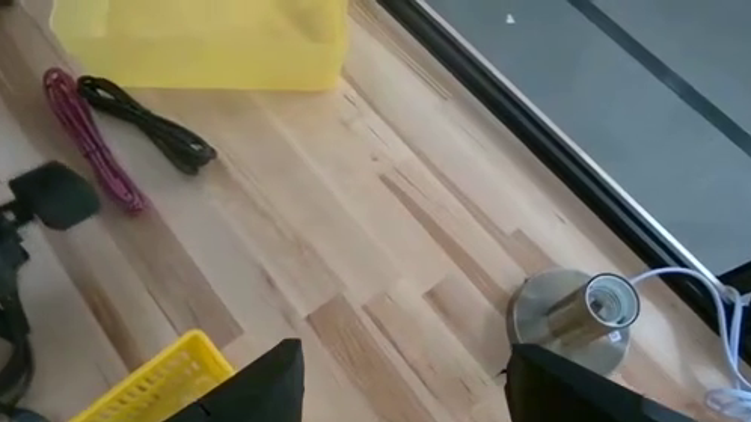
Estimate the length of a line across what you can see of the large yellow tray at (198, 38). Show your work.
True size: about 25.2 cm
Edge pixels: (62, 45), (347, 45)
Apparent size = 347 - 62 = 285 px
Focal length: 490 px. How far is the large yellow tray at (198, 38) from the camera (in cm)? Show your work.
Distance from the camera = focal length * true size / apparent size = 490 * 25.2 / 285 = 43.3 cm
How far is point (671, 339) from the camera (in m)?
0.42
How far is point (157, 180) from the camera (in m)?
0.45
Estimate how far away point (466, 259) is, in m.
0.44
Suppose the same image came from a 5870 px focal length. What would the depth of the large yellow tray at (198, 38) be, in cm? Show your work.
Distance from the camera = focal length * true size / apparent size = 5870 * 25.2 / 285 = 519.0 cm
